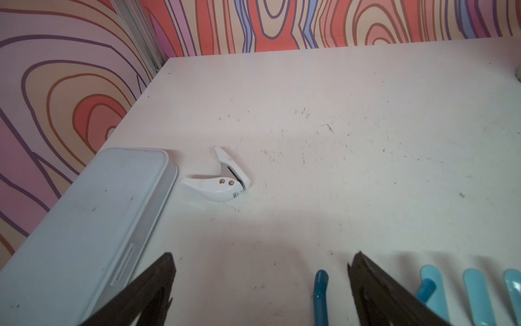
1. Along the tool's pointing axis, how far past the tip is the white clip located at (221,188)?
around 76mm
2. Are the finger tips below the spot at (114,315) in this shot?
no
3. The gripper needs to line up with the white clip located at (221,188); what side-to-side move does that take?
left 36mm
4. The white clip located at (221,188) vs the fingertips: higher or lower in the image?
higher
